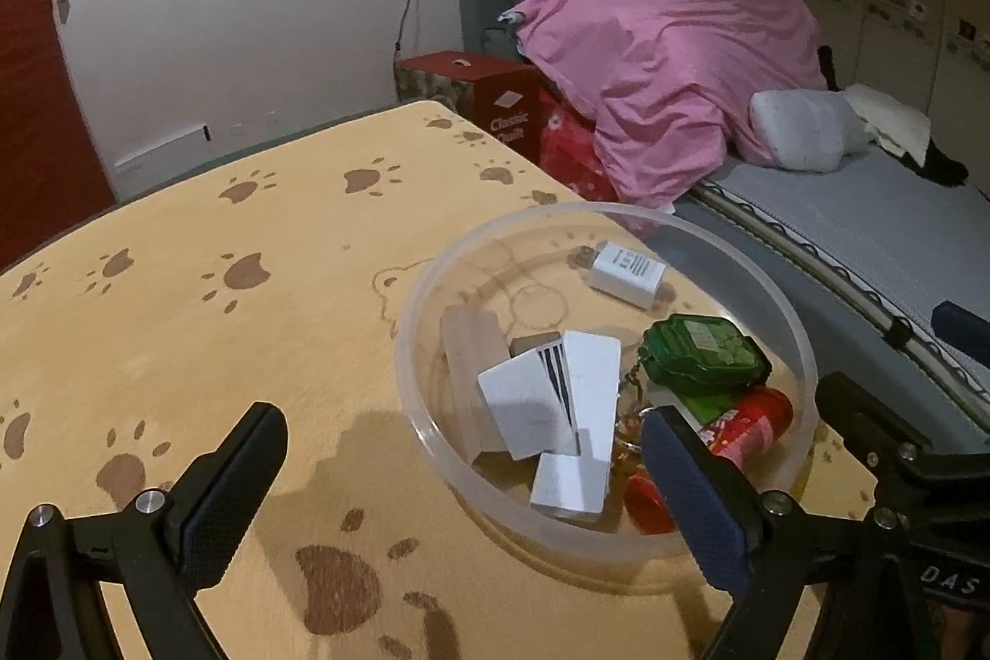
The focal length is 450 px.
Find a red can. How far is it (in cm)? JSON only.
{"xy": [751, 423], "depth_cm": 16.3}
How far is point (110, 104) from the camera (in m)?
1.148
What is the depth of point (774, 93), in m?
0.974
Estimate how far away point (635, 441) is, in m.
0.176
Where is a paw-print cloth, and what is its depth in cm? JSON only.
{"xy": [136, 311], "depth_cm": 28.6}
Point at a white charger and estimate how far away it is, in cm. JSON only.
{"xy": [628, 272], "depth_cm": 26.0}
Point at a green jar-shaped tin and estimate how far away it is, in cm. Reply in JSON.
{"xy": [707, 355], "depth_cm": 18.5}
